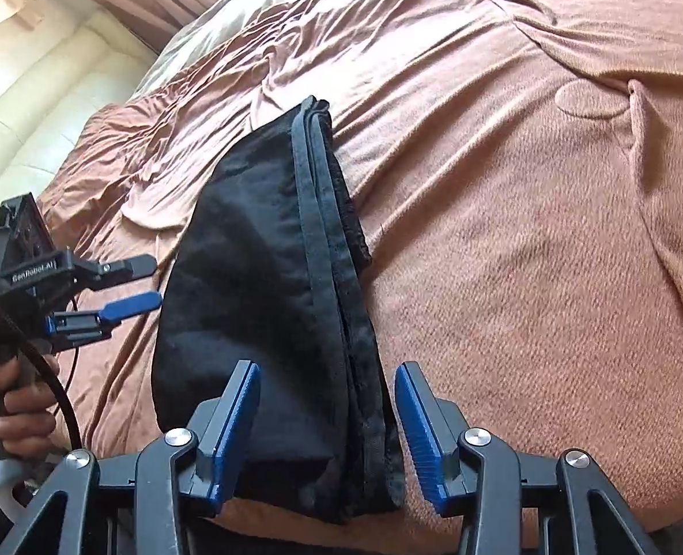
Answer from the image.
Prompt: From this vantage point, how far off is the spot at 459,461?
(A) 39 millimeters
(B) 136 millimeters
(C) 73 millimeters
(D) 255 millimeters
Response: C

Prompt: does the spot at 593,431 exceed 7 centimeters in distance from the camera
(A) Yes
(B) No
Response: A

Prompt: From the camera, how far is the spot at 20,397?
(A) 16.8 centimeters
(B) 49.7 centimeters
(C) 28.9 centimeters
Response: A

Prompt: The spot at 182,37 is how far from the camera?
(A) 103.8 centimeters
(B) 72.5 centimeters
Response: A

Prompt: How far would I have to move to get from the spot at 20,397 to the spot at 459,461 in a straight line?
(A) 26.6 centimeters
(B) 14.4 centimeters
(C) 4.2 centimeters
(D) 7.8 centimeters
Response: A

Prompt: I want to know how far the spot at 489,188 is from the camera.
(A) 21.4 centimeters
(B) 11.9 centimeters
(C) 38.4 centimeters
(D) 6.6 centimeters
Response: A

